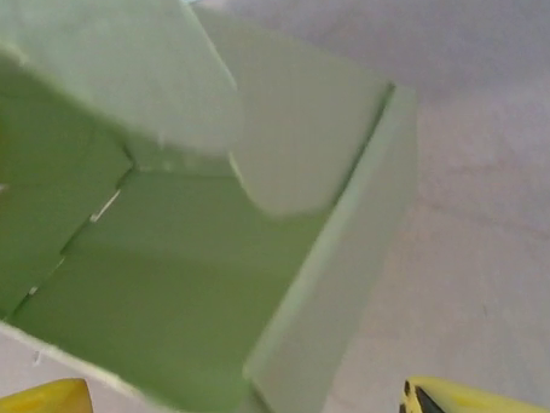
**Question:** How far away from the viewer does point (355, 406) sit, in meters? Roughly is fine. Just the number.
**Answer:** 0.18

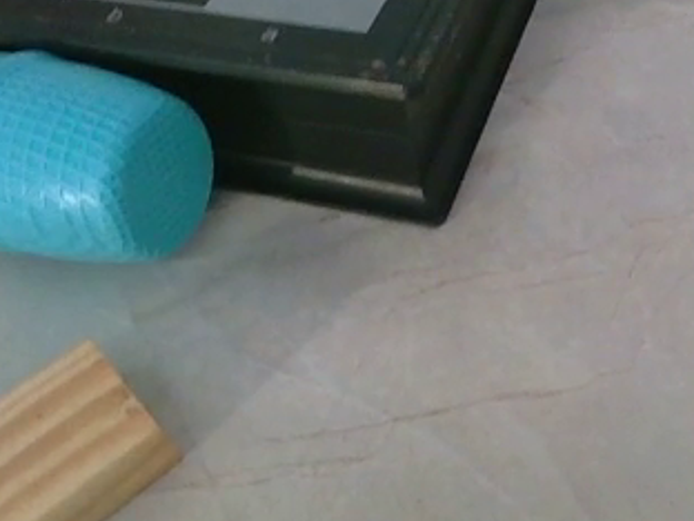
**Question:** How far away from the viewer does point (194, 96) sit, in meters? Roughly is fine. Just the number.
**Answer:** 0.20

